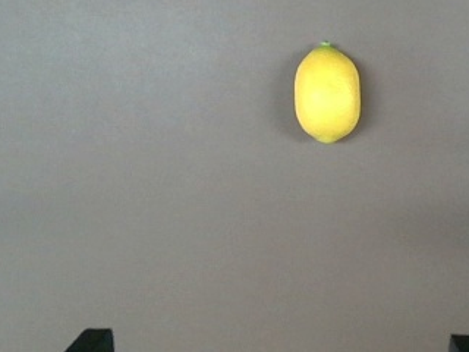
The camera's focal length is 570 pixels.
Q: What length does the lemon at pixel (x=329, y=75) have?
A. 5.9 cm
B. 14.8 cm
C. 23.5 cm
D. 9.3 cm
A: D
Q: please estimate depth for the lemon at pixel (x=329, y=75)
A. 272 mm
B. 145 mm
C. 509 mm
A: C
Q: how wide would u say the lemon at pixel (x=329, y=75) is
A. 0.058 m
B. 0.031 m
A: A
